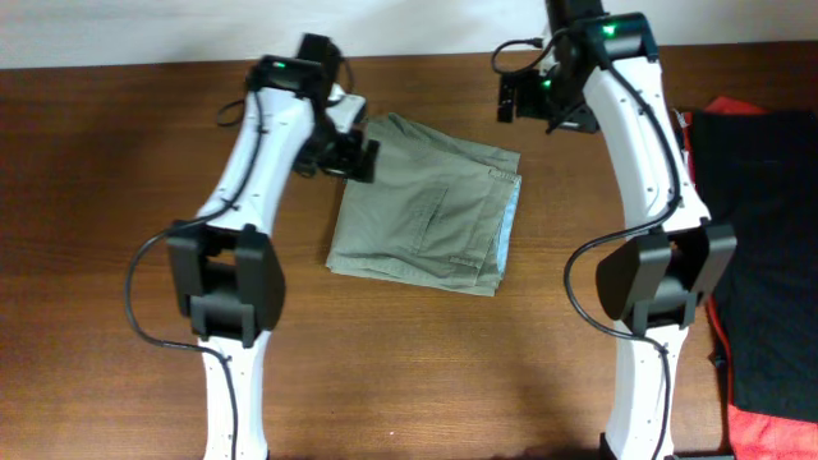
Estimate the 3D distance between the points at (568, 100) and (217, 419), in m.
0.545
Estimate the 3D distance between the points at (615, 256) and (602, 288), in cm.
5.7
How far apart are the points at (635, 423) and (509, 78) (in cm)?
45.5
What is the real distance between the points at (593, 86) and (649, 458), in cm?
42.4
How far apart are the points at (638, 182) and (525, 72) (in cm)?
27.8
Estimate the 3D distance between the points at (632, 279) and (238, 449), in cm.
45.6
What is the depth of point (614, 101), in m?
0.571
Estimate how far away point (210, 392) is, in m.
0.626
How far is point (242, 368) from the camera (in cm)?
60.6
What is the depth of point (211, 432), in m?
0.646
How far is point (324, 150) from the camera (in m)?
0.774
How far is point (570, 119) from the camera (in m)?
0.766
